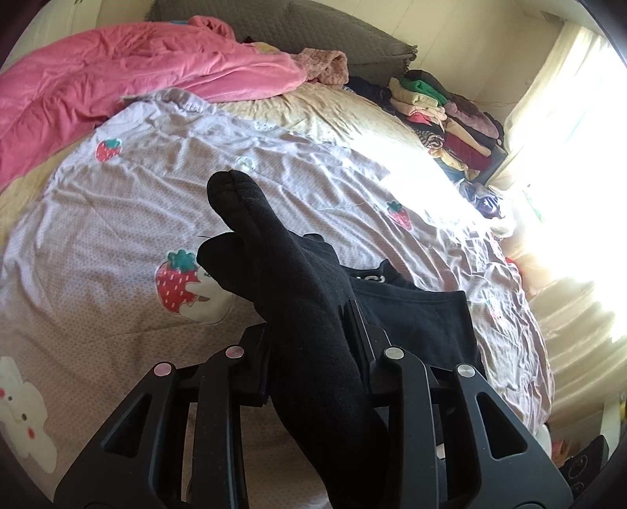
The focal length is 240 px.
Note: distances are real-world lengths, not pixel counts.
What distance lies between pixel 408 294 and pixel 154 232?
1.105ft

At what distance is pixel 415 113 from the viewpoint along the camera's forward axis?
1373 millimetres

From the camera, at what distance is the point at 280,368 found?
7.8cm

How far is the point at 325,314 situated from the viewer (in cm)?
9.1

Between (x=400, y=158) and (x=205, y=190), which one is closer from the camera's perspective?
(x=205, y=190)

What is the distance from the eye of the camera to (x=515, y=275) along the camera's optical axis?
539 millimetres

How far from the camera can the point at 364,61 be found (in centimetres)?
142.2

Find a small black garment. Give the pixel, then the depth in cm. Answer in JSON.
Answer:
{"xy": [305, 297], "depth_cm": 9.5}

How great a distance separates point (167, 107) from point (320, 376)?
0.614 meters

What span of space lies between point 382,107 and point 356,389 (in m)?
1.730

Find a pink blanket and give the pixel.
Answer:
(129, 82)

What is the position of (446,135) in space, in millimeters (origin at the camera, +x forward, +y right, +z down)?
(1423, 975, -838)

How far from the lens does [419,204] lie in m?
0.554

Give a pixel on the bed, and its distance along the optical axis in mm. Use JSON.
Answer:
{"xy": [118, 219], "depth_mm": 227}

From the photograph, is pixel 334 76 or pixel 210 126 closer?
pixel 210 126

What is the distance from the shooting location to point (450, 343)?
0.270 metres

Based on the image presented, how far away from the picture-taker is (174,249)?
0.239 meters

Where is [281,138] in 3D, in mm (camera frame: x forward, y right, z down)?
(488, -69, -246)

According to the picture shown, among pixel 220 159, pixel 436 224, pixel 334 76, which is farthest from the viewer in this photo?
pixel 334 76

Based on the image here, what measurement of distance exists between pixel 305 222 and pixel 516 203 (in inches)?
73.83
